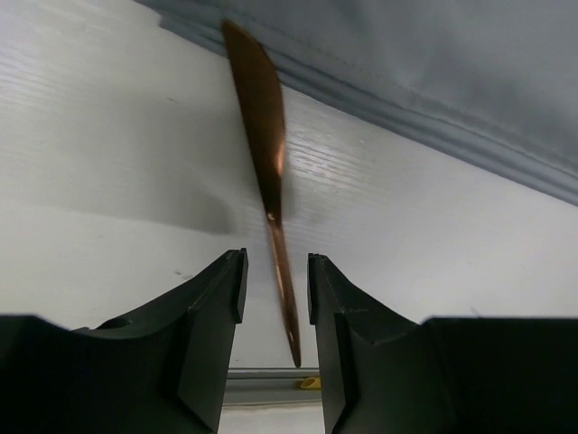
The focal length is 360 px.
is pixel (135,143) more distant from the lens than pixel (573,250)

No

Calculate the distance from pixel (183,35) to pixel (551,251). Reply in plain English.

Around 9.8 in.

Estimate the distance that separates pixel (9,238) and pixel (277,287). Reply in plain English.

4.6 in

Pixel (508,100) — depth? Reply in plain English.

Close to 5.4 in.

